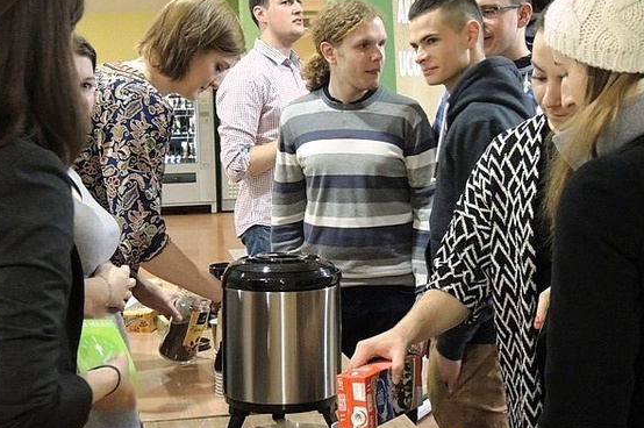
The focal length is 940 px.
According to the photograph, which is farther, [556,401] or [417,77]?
[417,77]

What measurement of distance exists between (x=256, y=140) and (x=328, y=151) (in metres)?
0.65

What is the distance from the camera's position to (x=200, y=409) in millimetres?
2016

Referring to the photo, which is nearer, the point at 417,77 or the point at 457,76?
the point at 457,76

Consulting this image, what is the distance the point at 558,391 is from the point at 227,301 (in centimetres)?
74

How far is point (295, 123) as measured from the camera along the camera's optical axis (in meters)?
2.91

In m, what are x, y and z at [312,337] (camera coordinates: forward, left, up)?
(1.70, 0.02, -0.22)

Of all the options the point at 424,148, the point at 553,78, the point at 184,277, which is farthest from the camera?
the point at 424,148

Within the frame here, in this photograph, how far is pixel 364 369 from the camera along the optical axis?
1.51m

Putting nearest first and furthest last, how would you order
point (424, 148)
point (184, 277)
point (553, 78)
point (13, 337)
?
point (13, 337) < point (553, 78) < point (184, 277) < point (424, 148)

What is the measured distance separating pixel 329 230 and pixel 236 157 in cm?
63

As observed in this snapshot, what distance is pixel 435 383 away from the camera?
2477 mm

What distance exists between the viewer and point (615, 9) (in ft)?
3.90

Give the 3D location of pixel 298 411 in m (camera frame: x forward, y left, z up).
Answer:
(1.73, 0.04, -0.36)

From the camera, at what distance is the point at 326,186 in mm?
2829

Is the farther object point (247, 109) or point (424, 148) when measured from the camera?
point (247, 109)

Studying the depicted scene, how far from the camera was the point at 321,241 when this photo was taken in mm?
2837

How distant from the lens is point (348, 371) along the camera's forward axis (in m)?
1.51

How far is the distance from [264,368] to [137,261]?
71 cm

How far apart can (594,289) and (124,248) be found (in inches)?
54.4

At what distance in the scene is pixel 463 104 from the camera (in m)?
2.47

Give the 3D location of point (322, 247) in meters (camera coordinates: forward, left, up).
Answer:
(2.84, 0.00, -0.10)

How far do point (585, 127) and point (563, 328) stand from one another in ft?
0.84
